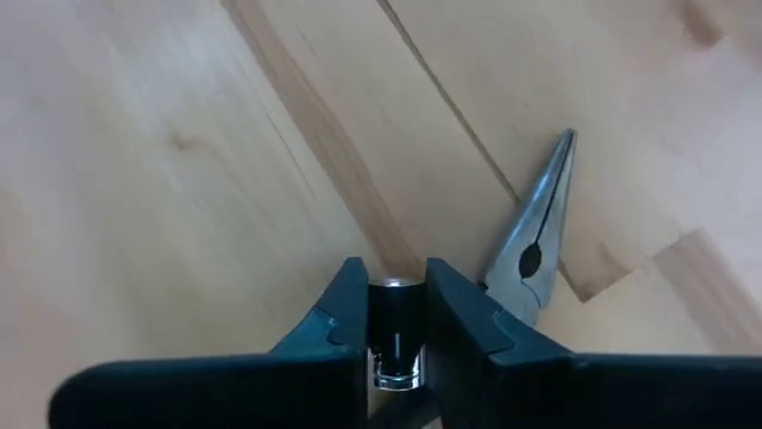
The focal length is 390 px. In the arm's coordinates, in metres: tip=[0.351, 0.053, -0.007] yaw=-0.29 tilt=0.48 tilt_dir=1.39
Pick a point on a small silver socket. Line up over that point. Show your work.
Small silver socket: pixel (394, 318)
Going straight down, the gripper lands at: (417, 277)
Gap right in the picture ≈ -0.006 m
Gap up in the picture ≈ -0.009 m
Picture right, in the arm's axes = (cos(yaw), sin(yaw)) = (cos(-0.29), sin(-0.29)) = (0.958, -0.286)
Picture up, in the arm's axes = (-sin(yaw), cos(yaw)) = (0.286, 0.958)
Move = gap right × picture right + gap up × picture up = -0.006 × (0.958, -0.286) + (-0.009) × (0.286, 0.958) = (-0.008, -0.007) m
Goal = tip + move = (0.351, 0.053) + (-0.008, -0.007) = (0.343, 0.046) m
Length of the move = √((-0.008)² + (-0.007)²) = 0.011 m
Lined up before moving (within 0.02 m)? 0.011 < 0.02, so yes
